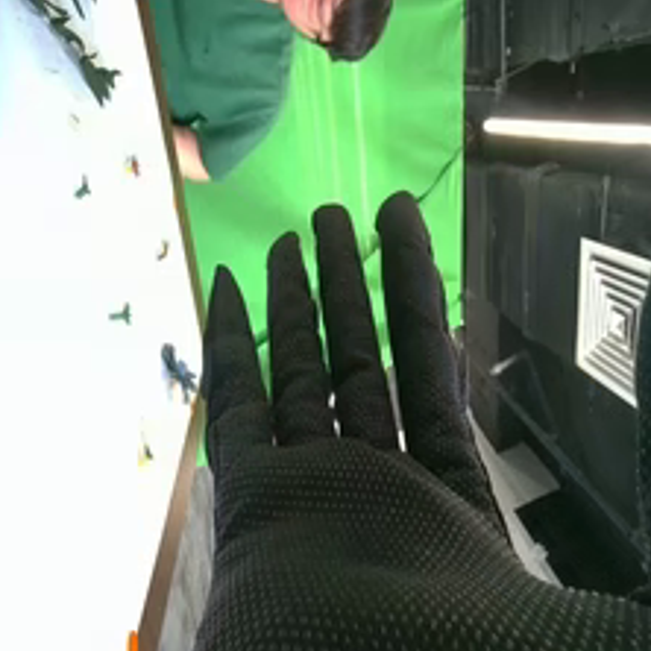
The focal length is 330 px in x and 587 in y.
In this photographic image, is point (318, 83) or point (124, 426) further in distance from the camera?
point (318, 83)

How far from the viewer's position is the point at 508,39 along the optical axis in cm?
238.6

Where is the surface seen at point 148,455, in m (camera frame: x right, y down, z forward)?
(-0.162, 0.067, 0.304)

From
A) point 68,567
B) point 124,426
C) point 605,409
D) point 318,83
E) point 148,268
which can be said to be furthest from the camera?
point 605,409

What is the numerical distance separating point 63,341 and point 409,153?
4.894 feet

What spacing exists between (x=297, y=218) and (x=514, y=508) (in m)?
2.44

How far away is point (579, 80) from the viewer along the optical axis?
1.99m

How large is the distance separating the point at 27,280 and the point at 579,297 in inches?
96.55

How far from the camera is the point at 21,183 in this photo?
0.20 metres

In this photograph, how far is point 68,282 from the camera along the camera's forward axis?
8.86 inches

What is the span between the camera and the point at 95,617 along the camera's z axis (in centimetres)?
20.8

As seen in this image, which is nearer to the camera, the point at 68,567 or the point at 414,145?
the point at 68,567

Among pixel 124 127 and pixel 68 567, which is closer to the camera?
pixel 68 567

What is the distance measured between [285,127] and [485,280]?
6.946ft

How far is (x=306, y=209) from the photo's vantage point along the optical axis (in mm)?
1488

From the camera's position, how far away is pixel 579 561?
2.42 m

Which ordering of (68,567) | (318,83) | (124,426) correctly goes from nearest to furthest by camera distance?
(68,567)
(124,426)
(318,83)

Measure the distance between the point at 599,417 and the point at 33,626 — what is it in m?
2.84

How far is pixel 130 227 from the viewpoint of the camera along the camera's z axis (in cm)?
32.7

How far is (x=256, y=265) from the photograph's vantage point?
1.49 m

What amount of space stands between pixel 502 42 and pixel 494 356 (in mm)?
1503

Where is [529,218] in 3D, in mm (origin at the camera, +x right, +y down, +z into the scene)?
(1451, -429, 2324)

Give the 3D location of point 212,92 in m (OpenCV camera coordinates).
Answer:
(-0.309, -0.359, 0.903)
